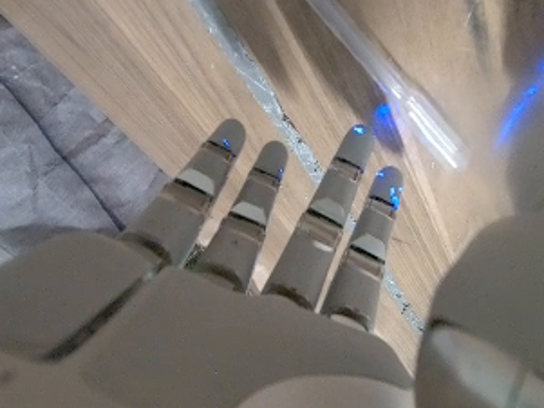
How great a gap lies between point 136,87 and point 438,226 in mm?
243

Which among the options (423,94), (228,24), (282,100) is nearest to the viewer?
(423,94)

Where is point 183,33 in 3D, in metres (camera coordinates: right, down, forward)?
(-0.046, -0.085, 0.220)

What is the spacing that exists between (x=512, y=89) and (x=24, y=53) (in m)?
0.40

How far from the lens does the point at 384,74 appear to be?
0.519 ft

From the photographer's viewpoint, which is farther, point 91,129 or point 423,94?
point 91,129

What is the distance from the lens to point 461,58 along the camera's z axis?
0.13 m

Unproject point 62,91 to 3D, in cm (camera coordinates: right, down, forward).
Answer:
(-19.6, -10.0, 40.5)

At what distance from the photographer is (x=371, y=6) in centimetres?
13.6

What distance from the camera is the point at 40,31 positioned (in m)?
0.34

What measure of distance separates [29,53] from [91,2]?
16.5 cm

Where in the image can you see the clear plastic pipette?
(333,20)

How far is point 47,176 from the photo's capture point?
0.42 m

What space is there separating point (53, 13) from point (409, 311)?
382 mm

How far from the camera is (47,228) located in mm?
433

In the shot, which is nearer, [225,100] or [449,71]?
[449,71]

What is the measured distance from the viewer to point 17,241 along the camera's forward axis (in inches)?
16.38

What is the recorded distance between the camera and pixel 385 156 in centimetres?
20.4
